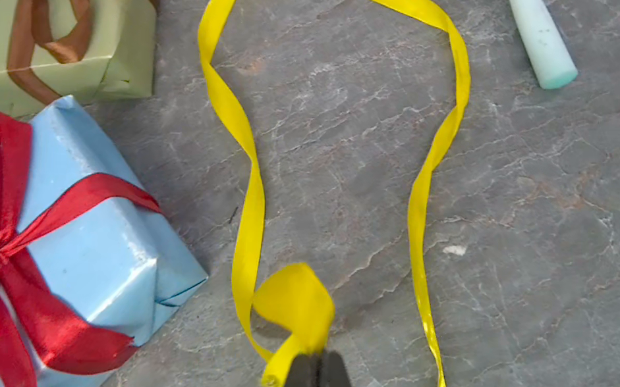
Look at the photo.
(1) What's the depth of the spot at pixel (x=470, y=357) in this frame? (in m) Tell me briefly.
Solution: 0.291m, roughly.
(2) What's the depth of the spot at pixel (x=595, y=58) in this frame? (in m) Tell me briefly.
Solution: 0.332m, roughly.
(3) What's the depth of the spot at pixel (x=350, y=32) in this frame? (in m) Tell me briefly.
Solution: 0.361m, roughly.
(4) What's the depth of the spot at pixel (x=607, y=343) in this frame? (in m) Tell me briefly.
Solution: 0.285m, roughly.
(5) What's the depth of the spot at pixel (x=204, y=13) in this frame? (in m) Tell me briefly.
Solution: 0.369m, roughly.
